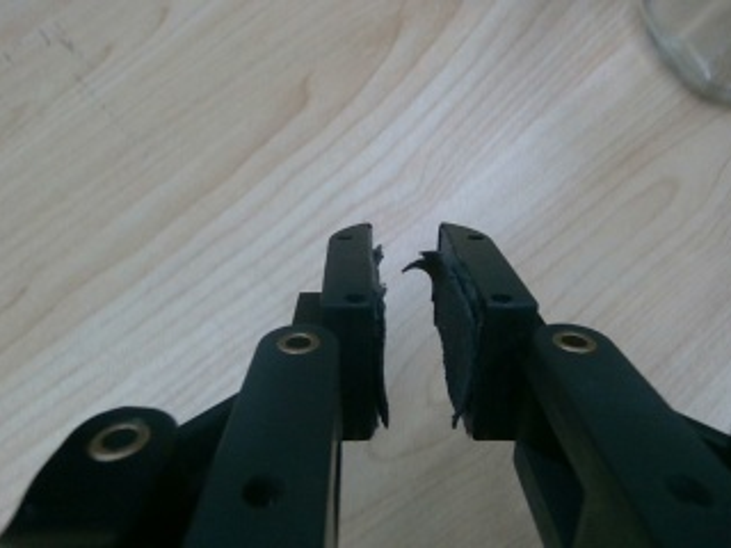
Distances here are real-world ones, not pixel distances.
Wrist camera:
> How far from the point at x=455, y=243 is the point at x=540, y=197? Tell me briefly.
It comes to 0.068 meters.
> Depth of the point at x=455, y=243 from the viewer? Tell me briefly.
Roughly 0.107 meters.
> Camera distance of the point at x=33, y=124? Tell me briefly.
Depth: 0.218 meters.
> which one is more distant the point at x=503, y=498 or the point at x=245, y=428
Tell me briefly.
That would be the point at x=503, y=498.
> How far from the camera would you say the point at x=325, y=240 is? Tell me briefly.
0.167 meters or so.
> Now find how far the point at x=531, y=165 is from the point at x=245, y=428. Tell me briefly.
About 0.139 meters apart.
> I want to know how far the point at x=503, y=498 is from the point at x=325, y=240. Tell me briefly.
About 0.094 meters apart.
